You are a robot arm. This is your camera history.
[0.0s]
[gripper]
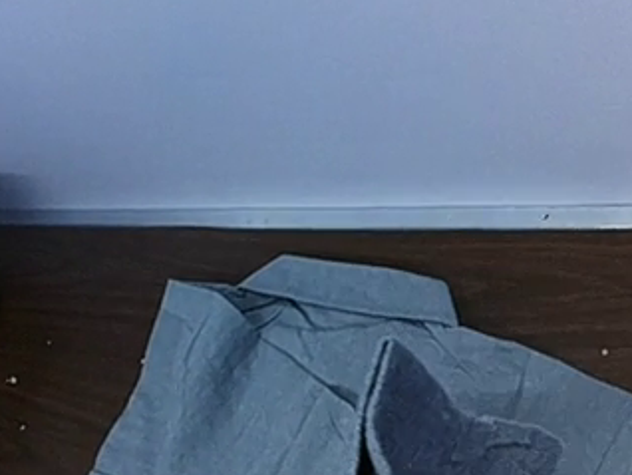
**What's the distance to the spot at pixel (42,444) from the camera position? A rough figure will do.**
approx. 492 millimetres

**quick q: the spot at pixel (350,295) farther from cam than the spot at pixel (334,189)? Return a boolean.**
false

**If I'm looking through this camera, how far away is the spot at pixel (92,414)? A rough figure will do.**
approx. 498 millimetres

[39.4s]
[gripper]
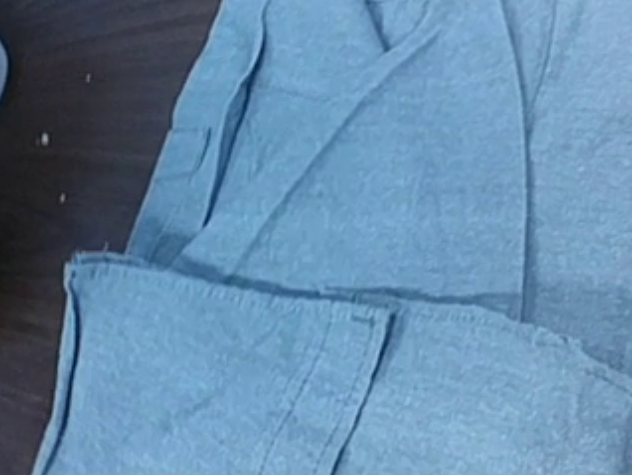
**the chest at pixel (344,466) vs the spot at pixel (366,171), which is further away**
the spot at pixel (366,171)

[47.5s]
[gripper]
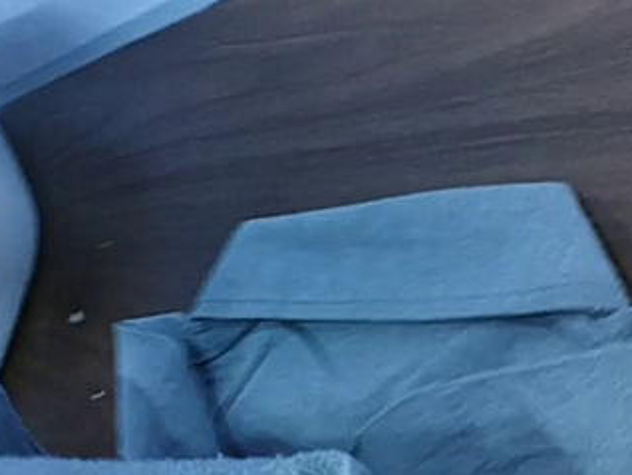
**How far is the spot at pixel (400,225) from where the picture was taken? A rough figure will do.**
approx. 217 millimetres

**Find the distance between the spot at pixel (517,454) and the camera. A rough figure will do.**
approx. 167 millimetres

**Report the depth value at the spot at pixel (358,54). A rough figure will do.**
approx. 262 millimetres

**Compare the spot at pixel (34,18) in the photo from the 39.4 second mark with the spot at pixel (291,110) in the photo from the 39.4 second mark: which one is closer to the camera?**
the spot at pixel (291,110) in the photo from the 39.4 second mark

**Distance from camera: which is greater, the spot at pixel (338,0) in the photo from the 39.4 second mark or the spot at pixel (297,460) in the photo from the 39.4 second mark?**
the spot at pixel (338,0) in the photo from the 39.4 second mark

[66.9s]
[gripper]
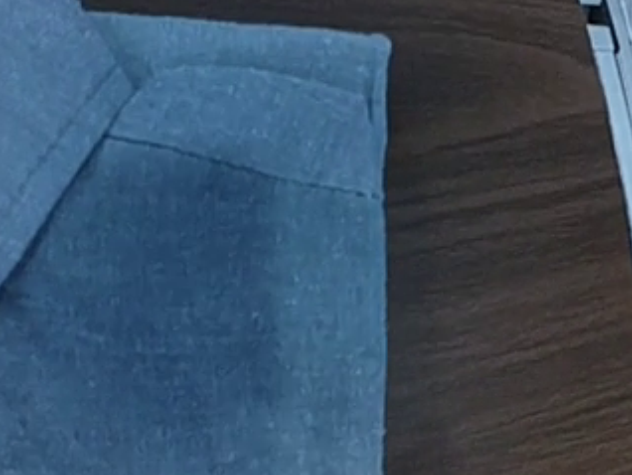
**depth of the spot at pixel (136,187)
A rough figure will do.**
approx. 123 millimetres

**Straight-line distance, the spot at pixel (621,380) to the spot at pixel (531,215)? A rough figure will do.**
approx. 56 millimetres

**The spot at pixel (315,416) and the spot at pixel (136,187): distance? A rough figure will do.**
approx. 55 millimetres

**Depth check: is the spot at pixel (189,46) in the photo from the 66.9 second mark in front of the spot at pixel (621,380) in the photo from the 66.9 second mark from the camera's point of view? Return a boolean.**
true

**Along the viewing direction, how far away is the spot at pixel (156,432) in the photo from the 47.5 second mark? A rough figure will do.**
approx. 239 millimetres

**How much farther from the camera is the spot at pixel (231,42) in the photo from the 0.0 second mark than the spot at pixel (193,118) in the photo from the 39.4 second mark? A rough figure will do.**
126 millimetres

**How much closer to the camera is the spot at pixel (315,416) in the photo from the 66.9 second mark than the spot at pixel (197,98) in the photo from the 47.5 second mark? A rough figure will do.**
206 millimetres

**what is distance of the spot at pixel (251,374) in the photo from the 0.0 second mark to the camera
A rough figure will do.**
approx. 467 millimetres

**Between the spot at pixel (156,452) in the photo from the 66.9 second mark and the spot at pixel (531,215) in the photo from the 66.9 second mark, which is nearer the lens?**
the spot at pixel (156,452) in the photo from the 66.9 second mark

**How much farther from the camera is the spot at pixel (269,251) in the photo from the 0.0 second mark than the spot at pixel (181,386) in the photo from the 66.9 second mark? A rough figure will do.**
426 millimetres

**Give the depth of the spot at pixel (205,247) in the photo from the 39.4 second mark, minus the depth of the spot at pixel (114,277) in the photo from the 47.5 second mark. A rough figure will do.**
-58 millimetres

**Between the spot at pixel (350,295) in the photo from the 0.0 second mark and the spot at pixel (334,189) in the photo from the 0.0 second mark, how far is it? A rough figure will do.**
approx. 110 millimetres

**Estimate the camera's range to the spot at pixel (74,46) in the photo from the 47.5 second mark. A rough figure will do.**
approx. 467 millimetres

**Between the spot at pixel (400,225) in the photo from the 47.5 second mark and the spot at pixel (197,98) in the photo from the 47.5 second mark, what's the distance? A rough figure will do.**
approx. 160 millimetres

